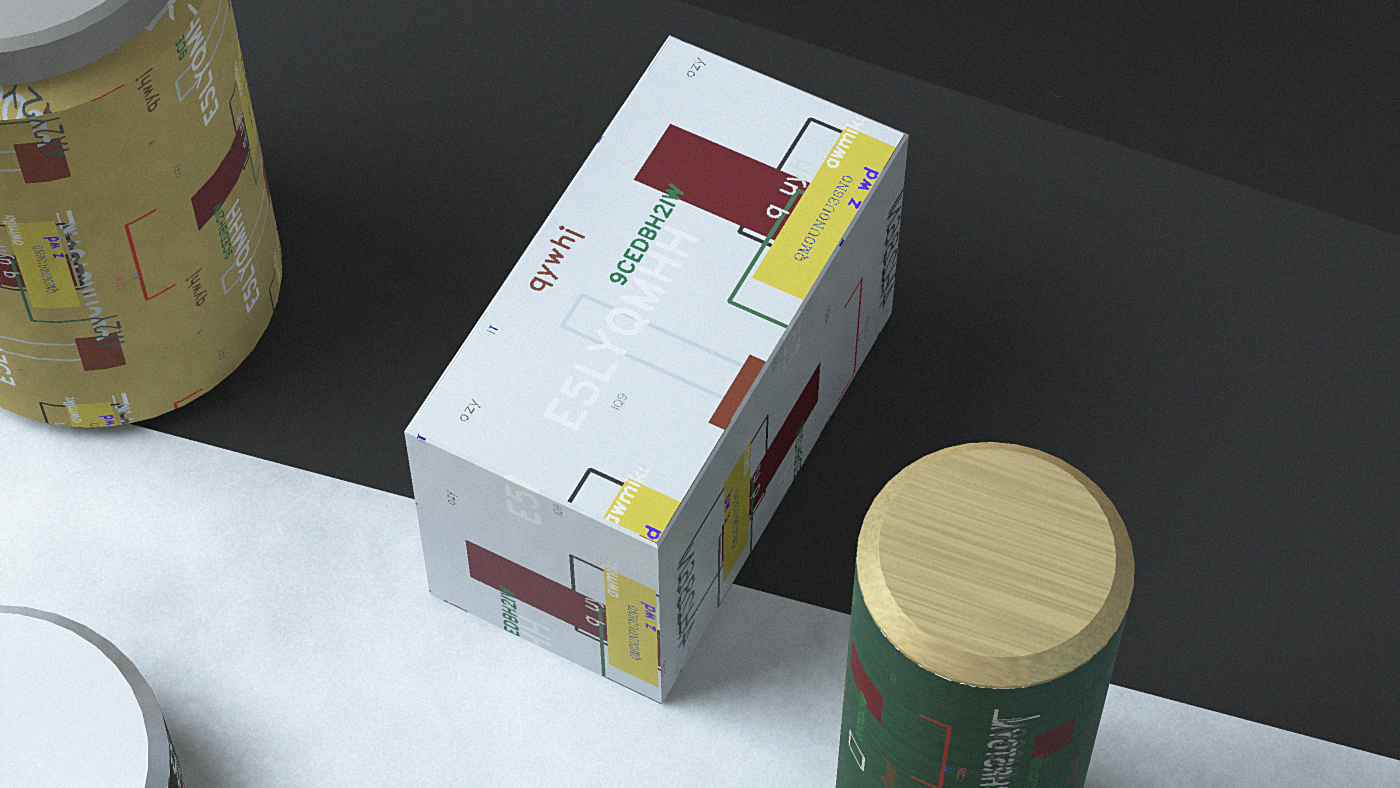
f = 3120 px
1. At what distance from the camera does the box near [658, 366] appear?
681 mm.
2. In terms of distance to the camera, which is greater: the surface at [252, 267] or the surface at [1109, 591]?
The surface at [252, 267].
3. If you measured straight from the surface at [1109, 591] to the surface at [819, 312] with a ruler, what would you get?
141 mm.
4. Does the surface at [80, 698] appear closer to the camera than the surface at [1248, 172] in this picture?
Yes.
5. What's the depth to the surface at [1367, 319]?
780 mm.
